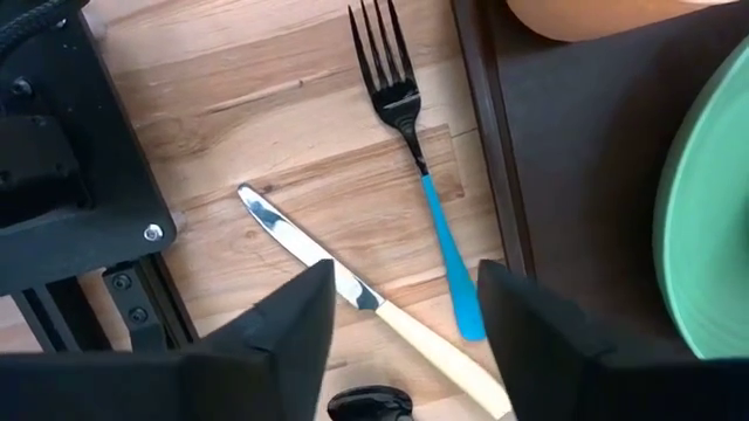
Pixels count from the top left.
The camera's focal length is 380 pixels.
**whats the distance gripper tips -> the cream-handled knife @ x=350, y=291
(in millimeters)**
125 millimeters

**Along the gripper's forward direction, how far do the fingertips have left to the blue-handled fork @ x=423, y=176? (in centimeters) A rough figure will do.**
11 centimeters

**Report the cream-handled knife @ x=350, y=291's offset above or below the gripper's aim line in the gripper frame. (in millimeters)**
down by 67 millimeters

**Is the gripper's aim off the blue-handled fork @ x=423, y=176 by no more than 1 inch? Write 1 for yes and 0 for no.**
1

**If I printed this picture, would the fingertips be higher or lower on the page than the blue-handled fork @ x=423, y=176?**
lower

